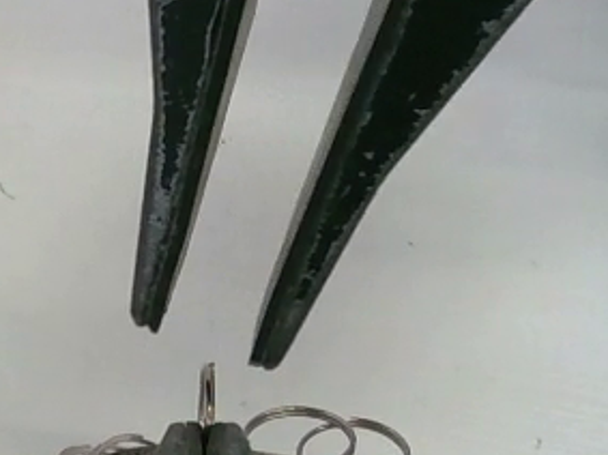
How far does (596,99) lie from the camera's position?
1.448ft

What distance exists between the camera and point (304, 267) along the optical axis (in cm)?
12.8

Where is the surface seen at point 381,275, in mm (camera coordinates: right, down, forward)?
(33, 22, 378)

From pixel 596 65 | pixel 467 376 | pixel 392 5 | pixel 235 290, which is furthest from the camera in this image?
pixel 596 65

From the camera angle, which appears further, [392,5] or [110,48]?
[110,48]

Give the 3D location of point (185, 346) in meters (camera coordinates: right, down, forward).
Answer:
(-0.051, 0.051, 0.356)

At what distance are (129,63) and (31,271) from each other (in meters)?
0.140

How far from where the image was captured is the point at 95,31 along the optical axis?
47.9cm

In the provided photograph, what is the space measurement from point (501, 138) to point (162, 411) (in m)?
0.212

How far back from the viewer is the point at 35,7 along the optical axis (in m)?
0.493

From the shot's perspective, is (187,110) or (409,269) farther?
(409,269)

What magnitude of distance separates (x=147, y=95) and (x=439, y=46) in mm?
354

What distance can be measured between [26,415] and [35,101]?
0.185 meters

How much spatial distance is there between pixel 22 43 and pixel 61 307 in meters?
0.182

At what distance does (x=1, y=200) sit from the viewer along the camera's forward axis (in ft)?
1.332

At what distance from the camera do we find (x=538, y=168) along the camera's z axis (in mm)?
414

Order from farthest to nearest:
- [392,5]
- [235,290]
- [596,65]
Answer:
[596,65] > [235,290] > [392,5]

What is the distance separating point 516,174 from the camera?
0.412m

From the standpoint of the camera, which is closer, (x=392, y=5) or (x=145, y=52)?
(x=392, y=5)

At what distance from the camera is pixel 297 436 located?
0.332 m

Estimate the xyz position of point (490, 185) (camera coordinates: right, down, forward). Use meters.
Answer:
(0.086, -0.018, 0.408)

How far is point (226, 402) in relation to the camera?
0.340 m

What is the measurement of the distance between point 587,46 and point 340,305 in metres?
0.205
